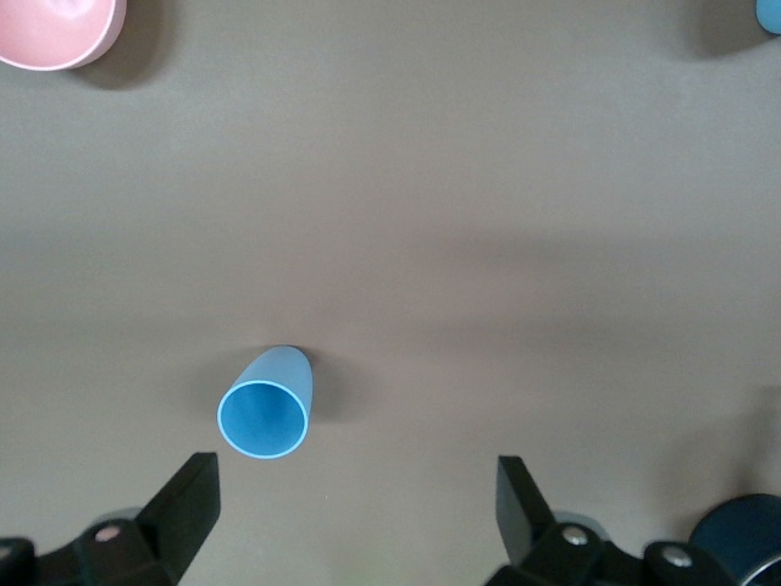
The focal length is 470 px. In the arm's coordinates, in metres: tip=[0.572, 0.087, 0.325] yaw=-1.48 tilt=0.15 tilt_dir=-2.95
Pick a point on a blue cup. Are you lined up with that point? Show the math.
Blue cup: at (264, 409)
Going straight down, the gripper lands at: (374, 267)
Offset right in the image ~ -0.114 m
Offset up in the image ~ -0.136 m
Image right, in the arm's axes = (cos(yaw), sin(yaw)) = (cos(-1.48), sin(-1.48)) = (0.091, -0.996)
Image up, in the arm's axes = (-sin(yaw), cos(yaw)) = (0.996, 0.091)
Move = offset right * image right + offset up * image up = -0.114 * (0.091, -0.996) + (-0.136) * (0.996, 0.091) = (-0.146, 0.101) m
Target = tip + move = (0.572, 0.087) + (-0.146, 0.101) = (0.426, 0.188) m
Length of the move = sqrt((-0.146)**2 + 0.101**2) = 0.178 m
Lined up (within 0.02 m)? 0.178 >= 0.02, so no
